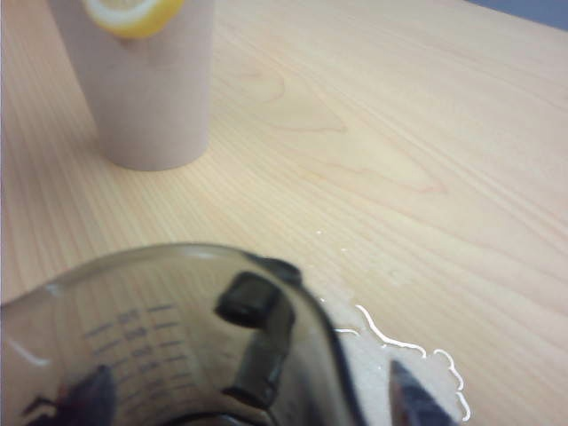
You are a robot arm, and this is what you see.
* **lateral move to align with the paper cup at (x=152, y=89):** Left: 5.0 centimetres.
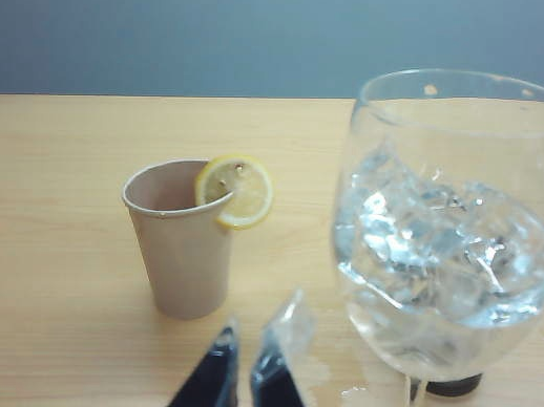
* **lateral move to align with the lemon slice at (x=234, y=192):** Left: 3.0 centimetres.
